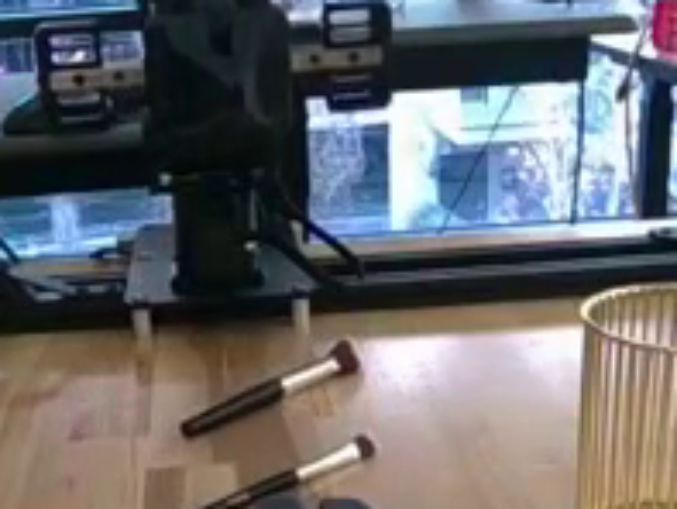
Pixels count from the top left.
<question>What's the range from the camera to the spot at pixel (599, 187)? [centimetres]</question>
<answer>348cm.</answer>
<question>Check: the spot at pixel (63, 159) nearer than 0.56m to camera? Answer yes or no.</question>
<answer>No.</answer>
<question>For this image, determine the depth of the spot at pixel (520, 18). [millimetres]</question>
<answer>1211mm.</answer>
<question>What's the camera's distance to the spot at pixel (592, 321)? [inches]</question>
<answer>18in.</answer>
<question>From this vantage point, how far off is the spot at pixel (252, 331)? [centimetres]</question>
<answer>73cm.</answer>
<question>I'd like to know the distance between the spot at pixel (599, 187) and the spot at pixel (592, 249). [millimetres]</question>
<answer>2713mm.</answer>
